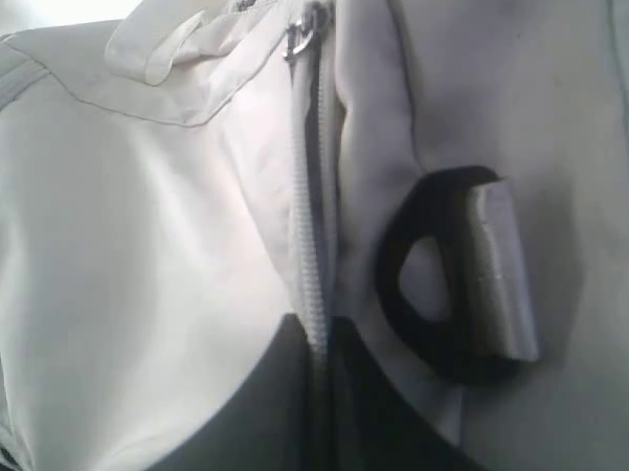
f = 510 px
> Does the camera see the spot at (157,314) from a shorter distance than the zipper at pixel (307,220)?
no
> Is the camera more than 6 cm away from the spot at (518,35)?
yes
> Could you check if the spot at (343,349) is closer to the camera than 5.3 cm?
no
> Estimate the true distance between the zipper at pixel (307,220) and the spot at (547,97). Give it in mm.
approx. 63 mm
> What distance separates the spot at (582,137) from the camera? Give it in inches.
approx. 4.5 in
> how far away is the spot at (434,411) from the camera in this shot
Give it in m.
approx. 0.126 m
